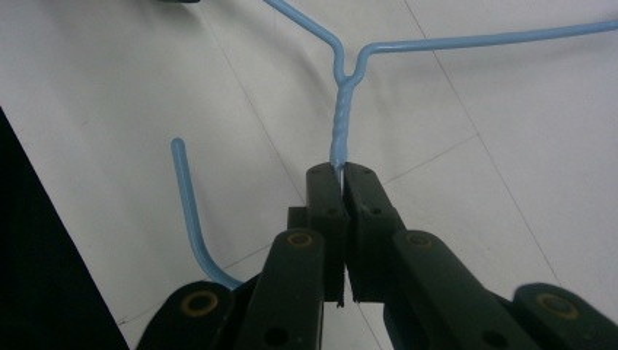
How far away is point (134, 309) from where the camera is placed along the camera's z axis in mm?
153

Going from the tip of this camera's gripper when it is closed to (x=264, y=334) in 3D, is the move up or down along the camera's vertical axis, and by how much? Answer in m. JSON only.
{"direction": "down", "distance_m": 0.017}

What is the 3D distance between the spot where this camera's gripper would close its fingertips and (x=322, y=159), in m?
0.046

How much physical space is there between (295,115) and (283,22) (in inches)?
1.84

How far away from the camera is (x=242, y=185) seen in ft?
0.508

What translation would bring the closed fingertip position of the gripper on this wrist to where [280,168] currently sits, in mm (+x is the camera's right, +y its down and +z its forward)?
(-22, -9, 43)

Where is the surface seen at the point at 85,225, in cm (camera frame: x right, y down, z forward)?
(-10.9, 2.5, 15.4)

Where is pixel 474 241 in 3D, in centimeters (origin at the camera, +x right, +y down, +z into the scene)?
(8.2, 3.3, 15.6)

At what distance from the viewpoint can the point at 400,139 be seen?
15.6 cm

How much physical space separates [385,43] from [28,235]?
20.2cm

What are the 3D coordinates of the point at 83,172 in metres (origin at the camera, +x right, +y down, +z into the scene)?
(-0.110, -0.001, 0.154)

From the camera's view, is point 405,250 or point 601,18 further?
point 601,18

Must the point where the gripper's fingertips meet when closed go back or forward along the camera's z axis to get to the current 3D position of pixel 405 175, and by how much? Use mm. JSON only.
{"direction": "forward", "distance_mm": 44}

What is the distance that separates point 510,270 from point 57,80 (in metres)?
0.242

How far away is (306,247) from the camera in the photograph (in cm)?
6.8

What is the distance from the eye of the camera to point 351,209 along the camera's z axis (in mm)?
82

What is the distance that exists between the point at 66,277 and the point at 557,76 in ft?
0.871

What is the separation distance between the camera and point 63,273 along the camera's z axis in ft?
0.516

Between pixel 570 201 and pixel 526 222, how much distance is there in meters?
0.024

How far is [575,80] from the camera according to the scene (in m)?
0.157

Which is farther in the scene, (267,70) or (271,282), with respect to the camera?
(267,70)

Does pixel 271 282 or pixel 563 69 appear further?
pixel 563 69

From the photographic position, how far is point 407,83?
0.513ft

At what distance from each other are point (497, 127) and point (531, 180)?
3.1cm

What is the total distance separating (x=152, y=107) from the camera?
0.508ft
